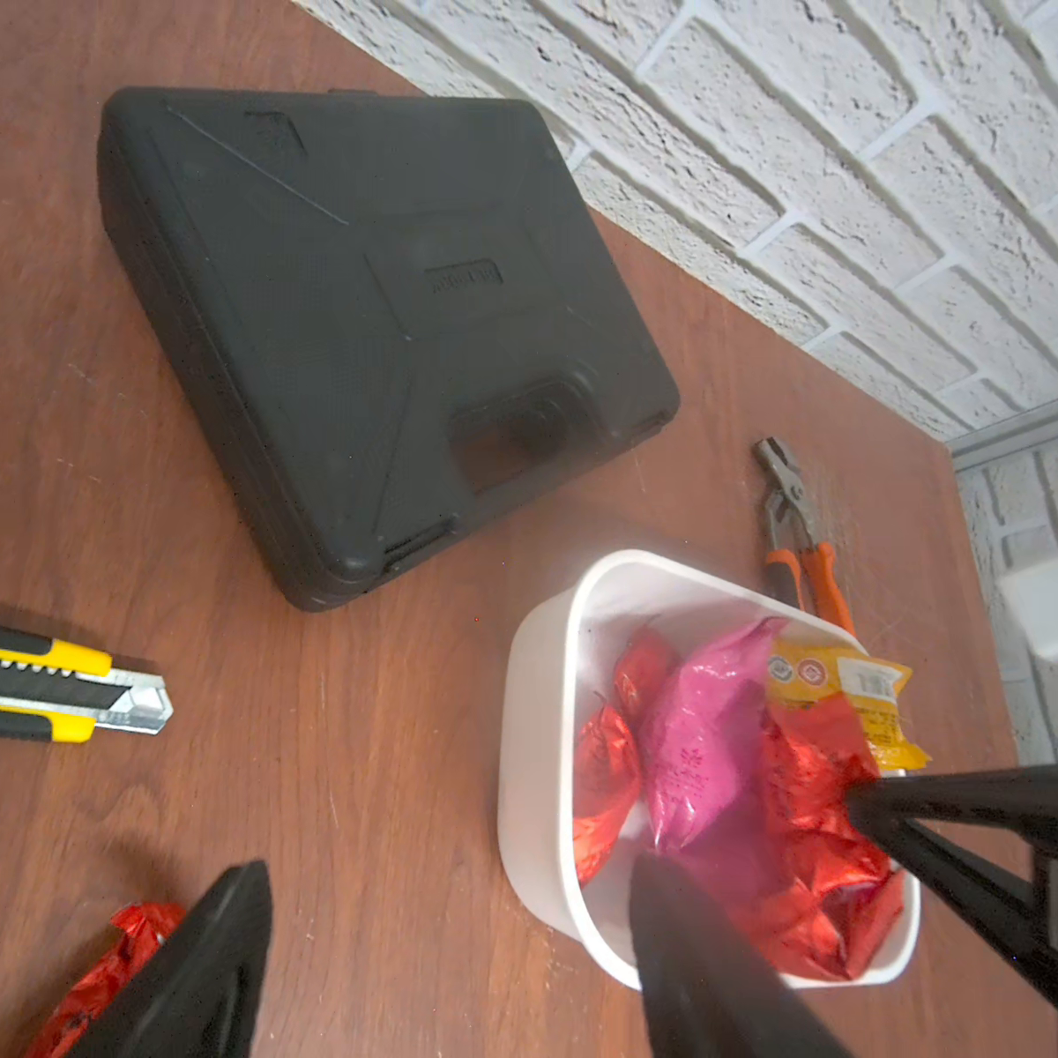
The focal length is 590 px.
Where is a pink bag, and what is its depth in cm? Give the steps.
Position in the image: (700, 733)
Opposite edges: (644, 719), (758, 743)
Span in pixels = √((758 − 644)² + (743 − 719)²) = 116 px
Real span ≈ 5.5 cm
Depth = focal length × real span ÷ span in pixels = 590 × 5.5 ÷ 116 = 28.0 cm
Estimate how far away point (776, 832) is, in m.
0.276
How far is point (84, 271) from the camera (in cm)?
25.1
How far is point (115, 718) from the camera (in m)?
0.207
